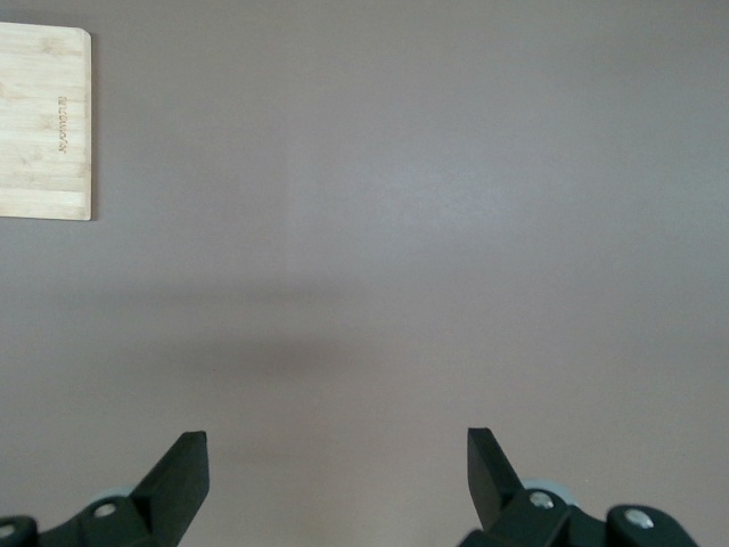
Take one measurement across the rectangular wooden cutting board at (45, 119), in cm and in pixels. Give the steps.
Real size ≈ 23.9 cm
Endpoints: (45, 26), (45, 218)
Size in pixels = 218 - 26 = 192 px
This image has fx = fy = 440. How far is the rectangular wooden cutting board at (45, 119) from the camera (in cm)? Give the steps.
Distance = focal length · real size / size in pixels = 440 · 23.9 / 192 = 54.8 cm
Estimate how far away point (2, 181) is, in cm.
56.9
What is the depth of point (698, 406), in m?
0.62
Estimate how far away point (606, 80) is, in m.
0.57
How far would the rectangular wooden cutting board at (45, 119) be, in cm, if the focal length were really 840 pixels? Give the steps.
Distance = focal length · real size / size in pixels = 840 · 23.9 / 192 = 104.6 cm
